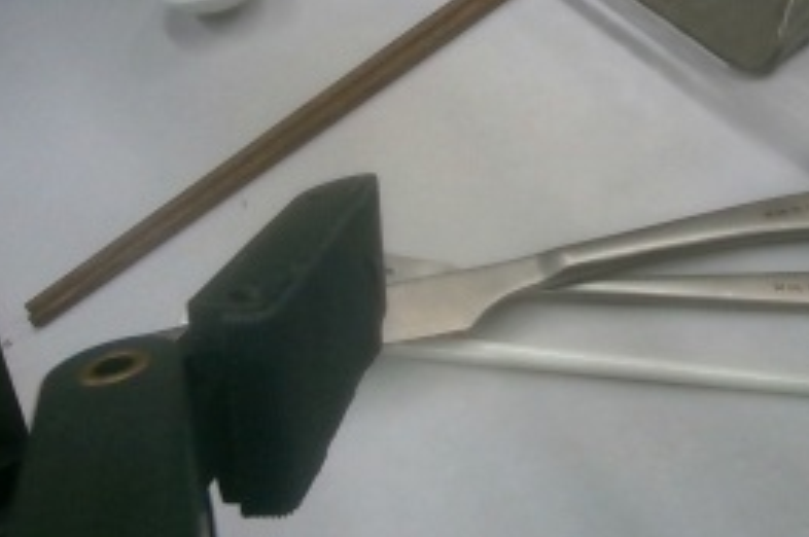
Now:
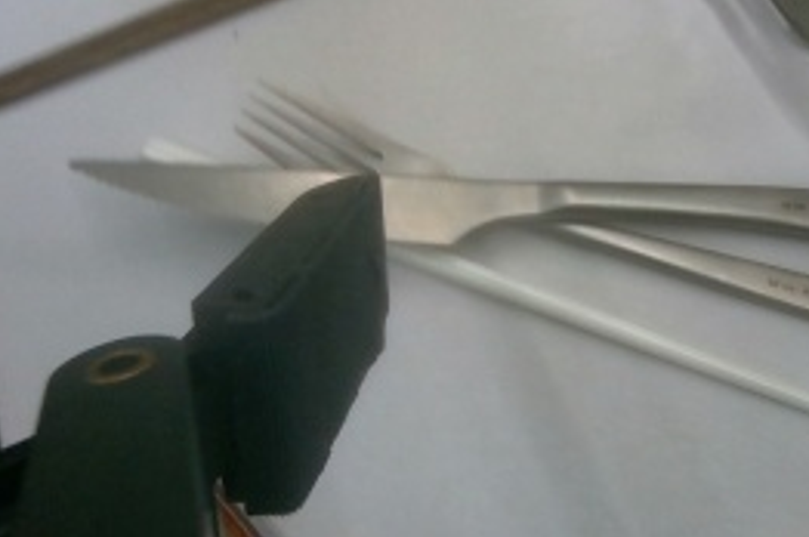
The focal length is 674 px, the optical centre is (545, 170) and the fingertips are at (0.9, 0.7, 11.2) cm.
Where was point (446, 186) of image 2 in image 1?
[454, 280]
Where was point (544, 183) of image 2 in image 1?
[542, 254]
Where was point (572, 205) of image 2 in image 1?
[571, 266]
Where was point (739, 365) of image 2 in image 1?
[768, 373]
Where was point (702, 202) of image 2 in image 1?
[691, 232]
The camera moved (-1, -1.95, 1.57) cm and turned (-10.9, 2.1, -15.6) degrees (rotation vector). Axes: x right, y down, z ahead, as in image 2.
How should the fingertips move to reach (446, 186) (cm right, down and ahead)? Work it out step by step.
In image 1: (454, 280)
Lens distortion: small
Corrected for the turn = (454, 280) rotated by (10.9, -2.1, 15.6) degrees = (421, 121)
Shift in y = 121 - 186 = -65 px
Pixels from centre = 121 - 170 = -49 px
Depth = (focal length * move down - pixels from centre * move ahead) / shift = (674 * (-1.95) - (-49) * 1.57) / (-65) = (-1314.3 - (-76.93)) / (-65) = -1237.37 / (-65) = 19.0 cm
Right of the camera = (x - centre x) * depth / focal length = (446 - 545) * 19.0 / 674 = -2.8 cm
Down from the camera = (y - centre y) * depth / focal length = (186 - 170) * 19.0 / 674 = 0.5 cm
From the fingertips = (right, down, depth) - fingertips = (-2.8, 0.5, 19.0) - (0.9, 0.7, 11.2) = (-3.7, -0.2, 7.8) cm
Would the fingertips close on that exact spot? no
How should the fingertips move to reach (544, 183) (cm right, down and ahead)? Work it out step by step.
In image 1: (542, 254)
Lens distortion: small
Corrected for the turn = (542, 254) rotated by (10.9, -2.1, 15.6) degrees = (513, 120)
Shift in y = 120 - 183 = -63 px
Pixels from centre = 120 - 170 = -50 px
Depth = (focal length * move down - pixels from centre * move ahead) / shift = (674 * (-1.95) - (-50) * 1.57) / (-63) = (-1314.3 - (-78.5)) / (-63) = -1235.8 / (-63) = 19.6 cm
Right of the camera = (x - centre x) * depth / focal length = (544 - 545) * 19.6 / 674 = 0.0 cm
Down from the camera = (y - centre y) * depth / focal length = (183 - 170) * 19.6 / 674 = 0.4 cm
From the fingertips = (right, down, depth) - fingertips = (0.0, 0.4, 19.6) - (0.9, 0.7, 11.2) = (-0.9, -0.3, 8.4) cm
Would the fingertips close on that exact spot? no
